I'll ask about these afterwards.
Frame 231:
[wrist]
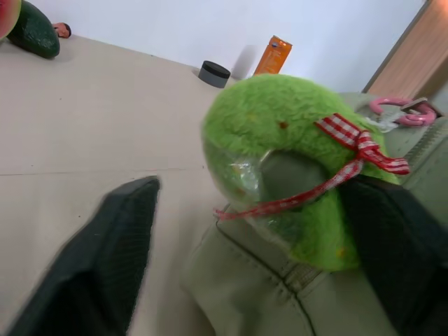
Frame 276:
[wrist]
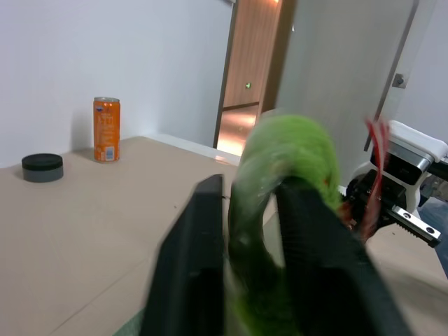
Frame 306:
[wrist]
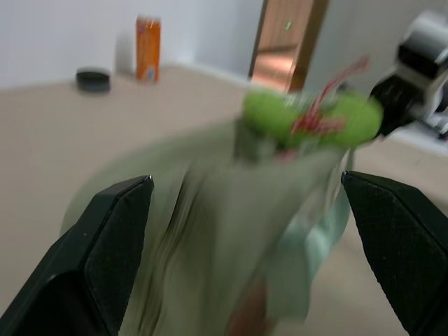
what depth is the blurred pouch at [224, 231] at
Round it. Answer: 0.10 m
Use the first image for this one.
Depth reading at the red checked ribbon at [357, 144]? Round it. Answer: 0.09 m
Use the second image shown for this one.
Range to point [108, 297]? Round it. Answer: 0.28 m
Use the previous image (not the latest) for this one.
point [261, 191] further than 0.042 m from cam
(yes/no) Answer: yes
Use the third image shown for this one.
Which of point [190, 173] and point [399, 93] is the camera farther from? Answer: point [399, 93]
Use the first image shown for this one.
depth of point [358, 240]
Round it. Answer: 0.08 m
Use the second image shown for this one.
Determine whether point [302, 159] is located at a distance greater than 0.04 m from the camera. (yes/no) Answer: yes
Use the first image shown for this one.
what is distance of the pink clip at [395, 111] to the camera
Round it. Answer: 0.11 m
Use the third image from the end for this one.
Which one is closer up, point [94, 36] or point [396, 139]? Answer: point [396, 139]
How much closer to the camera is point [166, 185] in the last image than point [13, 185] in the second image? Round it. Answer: 0.35 m
